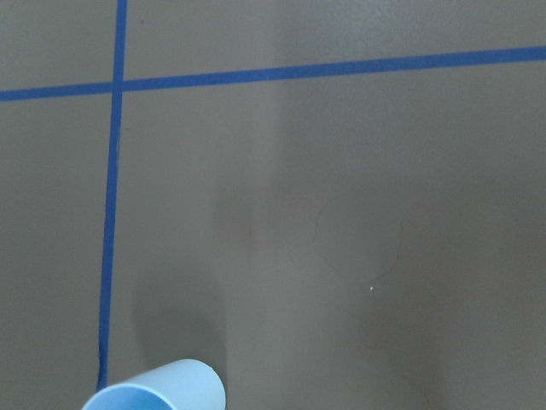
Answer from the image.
(1) Is the gap between the camera and pixel (141,252) smaller than 0.19 m?
Options: Yes | No
Solution: No
(2) Is the gap between the camera and pixel (16,339) smaller than 0.14 m?
Options: No | Yes
Solution: No
(3) Is the gap between the camera and pixel (442,51) smaller than 0.5 m?
Options: No | Yes
Solution: Yes
(4) Is the gap between the camera and pixel (45,102) smaller than 0.2 m?
Options: Yes | No
Solution: No
(5) Is the gap between the camera and pixel (58,180) smaller than 0.8 m?
Options: Yes | No
Solution: Yes
(6) Is the gap between the camera and pixel (240,188) smaller than 0.21 m?
Options: Yes | No
Solution: No
